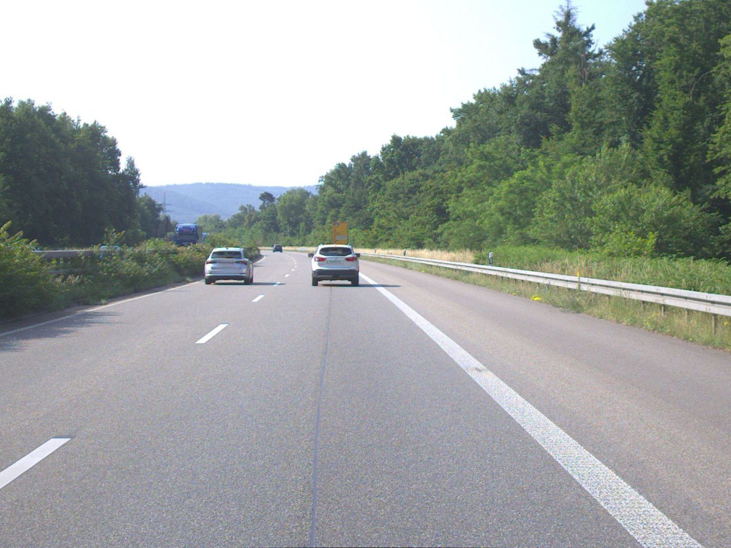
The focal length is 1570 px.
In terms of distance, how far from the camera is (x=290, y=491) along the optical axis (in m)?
9.66

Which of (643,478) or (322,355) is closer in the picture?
(643,478)

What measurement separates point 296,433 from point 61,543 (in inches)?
188

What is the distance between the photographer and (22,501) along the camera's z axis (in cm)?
937

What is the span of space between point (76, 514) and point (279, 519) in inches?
45.1

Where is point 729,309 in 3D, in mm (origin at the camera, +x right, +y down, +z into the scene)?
(5714, 554, 24574)

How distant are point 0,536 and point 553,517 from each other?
3.08m

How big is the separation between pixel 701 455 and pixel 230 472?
11.7ft

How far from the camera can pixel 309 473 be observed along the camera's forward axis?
34.3 ft

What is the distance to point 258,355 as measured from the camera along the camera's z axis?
70.5ft

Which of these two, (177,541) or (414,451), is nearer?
(177,541)

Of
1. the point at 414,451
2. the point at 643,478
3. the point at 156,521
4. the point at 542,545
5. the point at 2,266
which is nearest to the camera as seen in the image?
the point at 542,545

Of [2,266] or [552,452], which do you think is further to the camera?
[2,266]

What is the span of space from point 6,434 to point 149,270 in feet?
129

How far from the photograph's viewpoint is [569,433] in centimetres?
1276

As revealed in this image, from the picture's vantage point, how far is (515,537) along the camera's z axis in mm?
8183

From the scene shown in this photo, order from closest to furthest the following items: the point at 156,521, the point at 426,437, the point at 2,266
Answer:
the point at 156,521
the point at 426,437
the point at 2,266

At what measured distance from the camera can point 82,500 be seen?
30.4ft

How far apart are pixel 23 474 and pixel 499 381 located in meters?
8.06

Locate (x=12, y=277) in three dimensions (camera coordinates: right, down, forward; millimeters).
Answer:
(-6597, 75, 29231)

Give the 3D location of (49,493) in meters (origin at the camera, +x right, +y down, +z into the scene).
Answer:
(-1.94, 1.34, 9.60)

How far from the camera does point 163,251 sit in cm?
6236

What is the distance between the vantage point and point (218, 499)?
9.42 m
